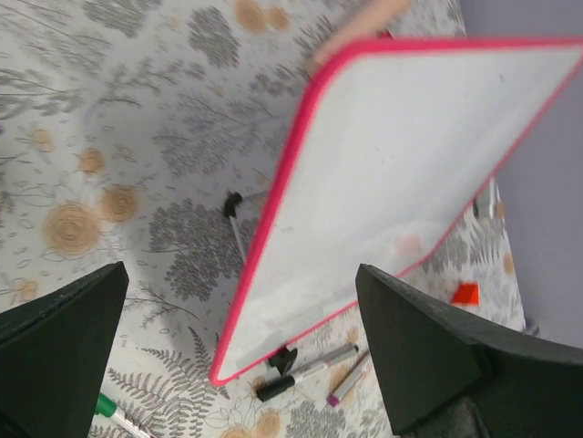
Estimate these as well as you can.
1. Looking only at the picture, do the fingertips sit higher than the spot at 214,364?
yes
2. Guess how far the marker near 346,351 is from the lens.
43 centimetres
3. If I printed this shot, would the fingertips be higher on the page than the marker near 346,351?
yes
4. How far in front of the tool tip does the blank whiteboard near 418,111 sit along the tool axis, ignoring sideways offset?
10 centimetres
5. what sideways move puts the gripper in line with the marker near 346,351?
right by 11 centimetres
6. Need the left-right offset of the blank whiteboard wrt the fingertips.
right by 10 centimetres
